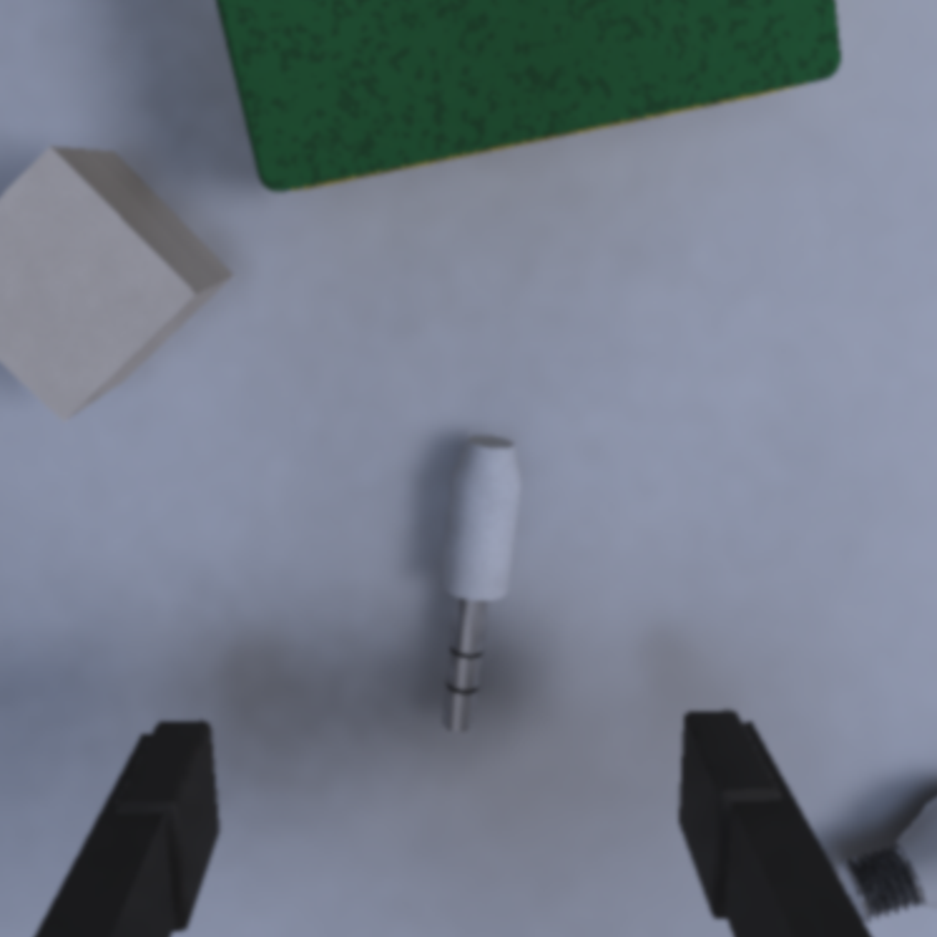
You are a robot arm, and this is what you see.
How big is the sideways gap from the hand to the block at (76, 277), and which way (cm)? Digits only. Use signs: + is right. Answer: -5.6
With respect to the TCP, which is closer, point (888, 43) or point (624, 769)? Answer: point (624, 769)
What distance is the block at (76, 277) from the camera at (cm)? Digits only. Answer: 14.5
